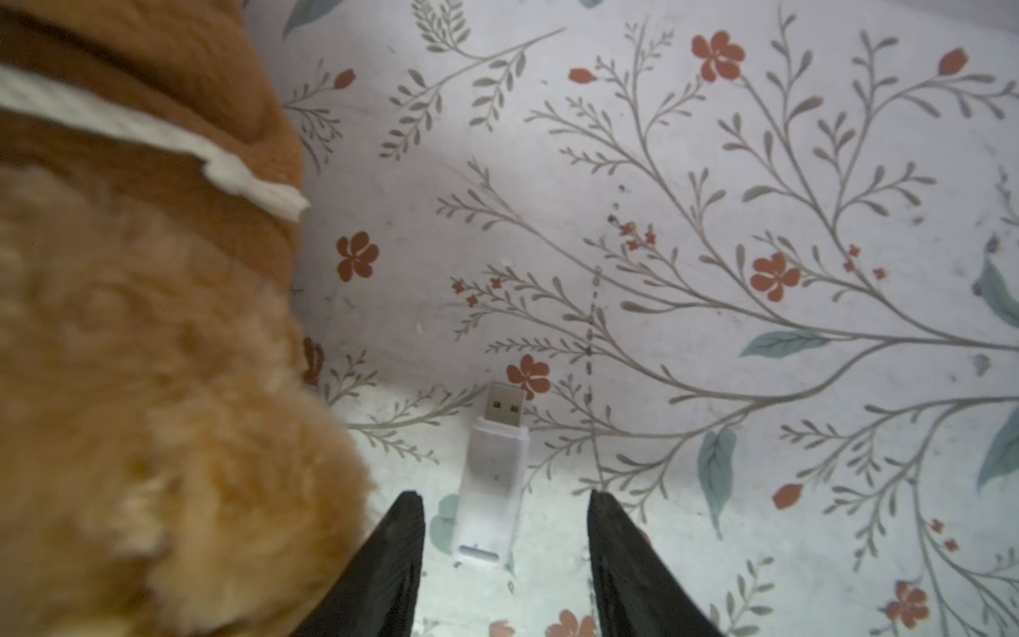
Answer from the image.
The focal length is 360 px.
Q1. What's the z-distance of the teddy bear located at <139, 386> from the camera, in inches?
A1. approx. 2.0 inches

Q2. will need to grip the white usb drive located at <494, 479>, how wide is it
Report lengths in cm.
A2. approx. 2.1 centimeters

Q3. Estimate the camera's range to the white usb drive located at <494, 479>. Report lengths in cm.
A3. approx. 12.3 centimeters

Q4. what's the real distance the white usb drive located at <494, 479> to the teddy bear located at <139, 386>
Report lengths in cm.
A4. approx. 9.7 centimeters

